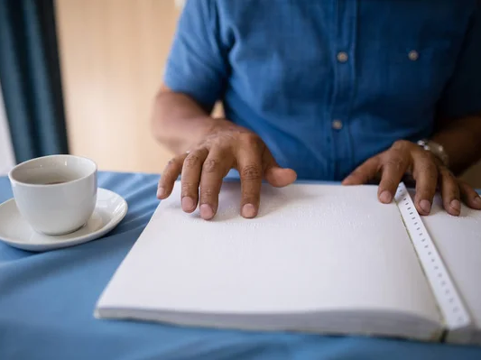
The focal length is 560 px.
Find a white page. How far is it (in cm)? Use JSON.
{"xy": [277, 258], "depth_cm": 53.4}
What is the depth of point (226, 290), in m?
0.496
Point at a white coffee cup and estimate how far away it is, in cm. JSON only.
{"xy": [55, 192], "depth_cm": 56.0}
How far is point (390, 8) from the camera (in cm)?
88.4
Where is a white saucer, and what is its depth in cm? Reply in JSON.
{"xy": [37, 241], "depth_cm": 59.1}
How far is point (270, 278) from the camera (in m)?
0.507
